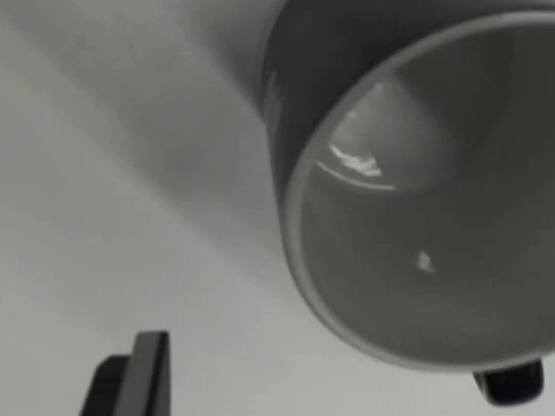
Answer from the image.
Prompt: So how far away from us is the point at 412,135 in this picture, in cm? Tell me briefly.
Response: The point at 412,135 sits 25.1 cm from the camera.

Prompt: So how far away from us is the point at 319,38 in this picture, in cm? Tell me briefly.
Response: The point at 319,38 sits 18.1 cm from the camera.

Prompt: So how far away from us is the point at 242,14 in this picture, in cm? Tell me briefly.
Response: The point at 242,14 sits 23.1 cm from the camera.

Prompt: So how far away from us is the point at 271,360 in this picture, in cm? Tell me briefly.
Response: The point at 271,360 sits 29.5 cm from the camera.

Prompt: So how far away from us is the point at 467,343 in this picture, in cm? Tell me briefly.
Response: The point at 467,343 sits 18.1 cm from the camera.

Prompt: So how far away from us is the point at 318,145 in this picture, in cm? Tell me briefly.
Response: The point at 318,145 sits 14.7 cm from the camera.

